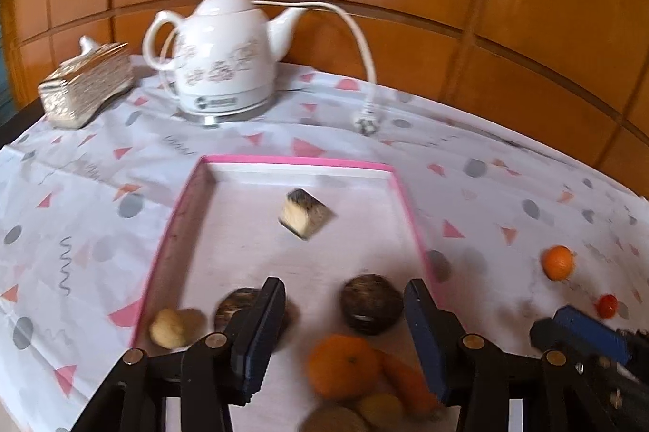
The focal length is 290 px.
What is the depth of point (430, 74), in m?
0.431
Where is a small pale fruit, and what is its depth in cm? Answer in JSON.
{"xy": [171, 327], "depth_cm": 13.7}
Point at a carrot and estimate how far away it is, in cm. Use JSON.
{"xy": [408, 382], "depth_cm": 14.5}
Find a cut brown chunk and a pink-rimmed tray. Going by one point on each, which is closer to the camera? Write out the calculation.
Cut brown chunk: at (305, 213), depth ≈ 22.2 cm
Pink-rimmed tray: at (177, 211), depth ≈ 19.8 cm
Depths: 19.8 < 22.2
Closer: pink-rimmed tray
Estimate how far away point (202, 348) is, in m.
0.070
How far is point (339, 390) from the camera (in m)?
0.129
